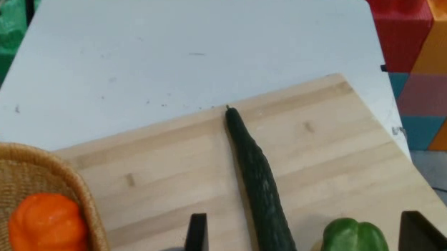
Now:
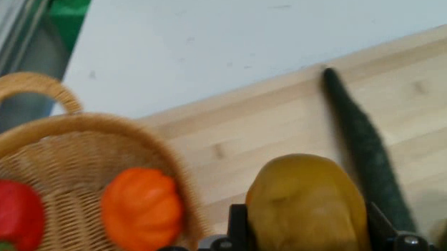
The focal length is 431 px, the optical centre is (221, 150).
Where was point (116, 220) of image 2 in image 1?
[20, 241]
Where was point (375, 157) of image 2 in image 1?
[263, 184]
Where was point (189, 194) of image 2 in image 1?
[91, 216]
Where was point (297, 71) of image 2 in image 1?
[206, 110]
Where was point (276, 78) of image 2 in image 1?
[187, 116]
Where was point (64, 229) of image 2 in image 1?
out of view
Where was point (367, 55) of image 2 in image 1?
[267, 98]
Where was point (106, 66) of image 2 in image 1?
[31, 101]
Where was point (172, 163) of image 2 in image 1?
[77, 189]
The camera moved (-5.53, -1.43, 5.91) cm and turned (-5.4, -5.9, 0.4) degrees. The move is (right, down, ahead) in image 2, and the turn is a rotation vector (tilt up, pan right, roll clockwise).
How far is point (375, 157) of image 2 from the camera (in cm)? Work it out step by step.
In image 1: (263, 184)
Lens distortion: small
Corrected for the turn = (263, 184) rotated by (5.4, 5.9, -0.4) degrees = (308, 143)
Shift in x = 308 - 375 = -67 px
Pixels from centre = 308 - 221 = 87 px
Depth = (focal length × move right - pixels from centre × move ahead) / shift = (431 × (-5.53) - 87 × 5.91) / (-67) = (-2383.43 - 514.17) / (-67) = -2897.6 / (-67) = 43.2 cm
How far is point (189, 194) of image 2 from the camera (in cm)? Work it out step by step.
In image 1: (91, 216)
Lens distortion: small
Corrected for the turn = (91, 216) rotated by (5.4, 5.9, -0.4) degrees = (139, 174)
Shift in x = 139 - 189 = -50 px
Pixels from centre = 139 - 221 = -82 px
Depth = (focal length × move right - pixels from centre × move ahead) / shift = (431 × (-5.53) - (-82) × 5.91) / (-50) = (-2383.43 - (-484.62)) / (-50) = -1898.81 / (-50) = 38.0 cm
